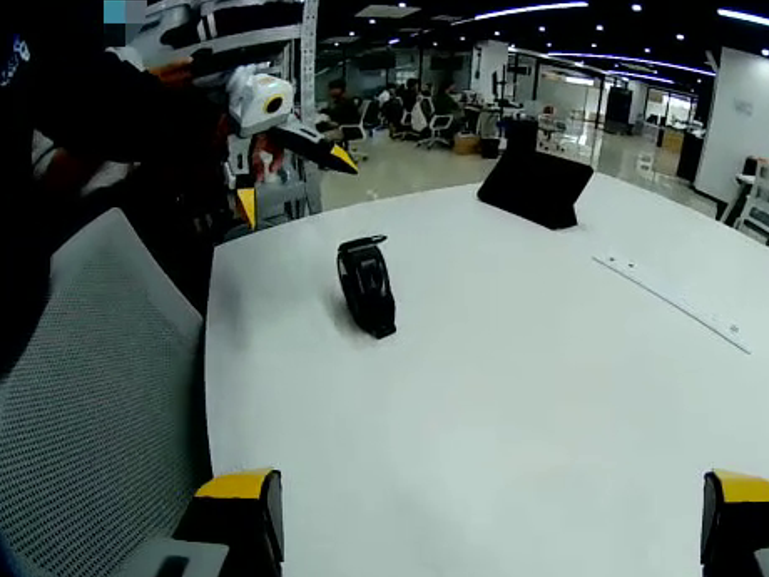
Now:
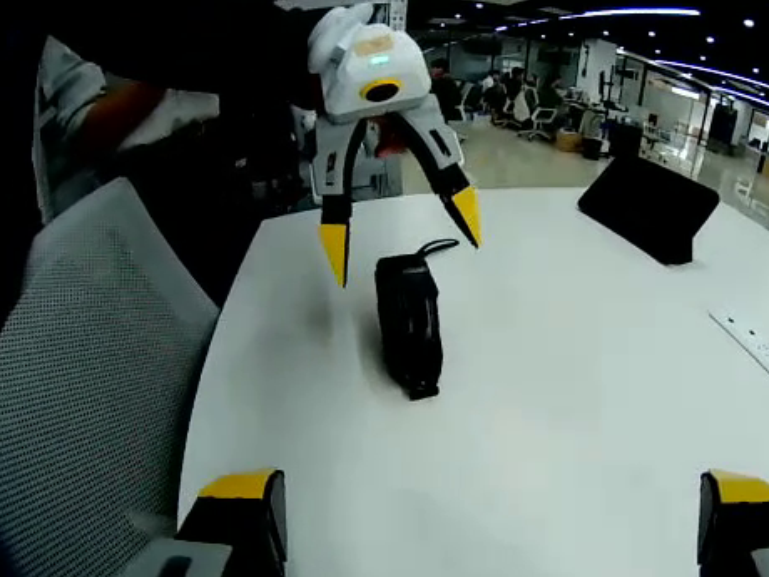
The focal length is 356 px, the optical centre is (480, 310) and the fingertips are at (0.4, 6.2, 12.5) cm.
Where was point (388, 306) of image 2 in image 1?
[352, 276]
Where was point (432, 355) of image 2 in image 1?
[387, 306]
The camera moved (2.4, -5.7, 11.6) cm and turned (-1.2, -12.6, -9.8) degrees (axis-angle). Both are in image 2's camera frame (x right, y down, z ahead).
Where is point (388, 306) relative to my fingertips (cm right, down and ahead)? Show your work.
Match in image 1: (352, 276)
Lens distortion: too large to triangulate
Depth ~ 25.7 cm
Right of the camera ~ -6.8 cm
Down from the camera ~ -0.3 cm
From the fingertips = (right, down, depth) - fingertips = (-6.8, -0.3, 25.7) - (0.4, 6.2, 12.5) = (-7.2, -6.5, 13.2) cm
Between the fingers? no
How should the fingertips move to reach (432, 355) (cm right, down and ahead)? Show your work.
Match in image 1: (387, 306)
Lens distortion: small
With the camera's turn undone = (387, 306) rotated by (1.2, 12.6, 9.8) degrees = (469, 290)
Disparity in y = 290 - 355 = -65 px
Pixels from centre = 290 - 310 = -20 px
Depth = (focal length * move down - pixels from centre * move ahead) / disparity = (356 * (-5.7) - (-20) * 11.6) / (-65) = (-2029.2 - (-232)) / (-65) = -1797.2 / (-65) = 27.6 cm
Right of the camera = (x - centre x) * depth / focal length = (432 - 480) * 27.6 / 356 = -3.7 cm
Down from the camera = (y - centre y) * depth / focal length = (355 - 310) * 27.6 / 356 = 3.5 cm
From the fingertips = (right, down, depth) - fingertips = (-3.7, 3.5, 27.6) - (0.4, 6.2, 12.5) = (-4.1, -2.7, 15.1) cm
Between the fingers? no
